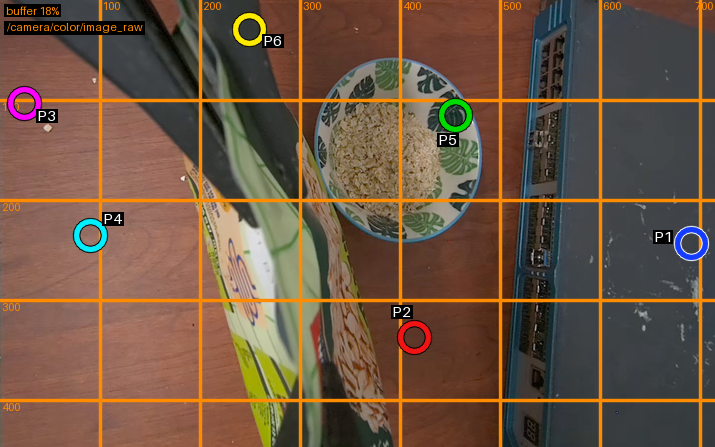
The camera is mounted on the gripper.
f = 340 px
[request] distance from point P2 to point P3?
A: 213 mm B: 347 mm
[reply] B: 347 mm
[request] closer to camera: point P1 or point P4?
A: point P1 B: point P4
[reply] B: point P4
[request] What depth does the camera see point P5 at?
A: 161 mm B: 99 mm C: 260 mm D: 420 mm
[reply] C: 260 mm
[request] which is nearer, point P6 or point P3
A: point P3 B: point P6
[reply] B: point P6
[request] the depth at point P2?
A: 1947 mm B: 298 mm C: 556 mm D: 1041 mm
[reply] B: 298 mm
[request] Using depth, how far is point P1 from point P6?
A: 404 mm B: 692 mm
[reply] A: 404 mm
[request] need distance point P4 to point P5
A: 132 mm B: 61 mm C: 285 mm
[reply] C: 285 mm
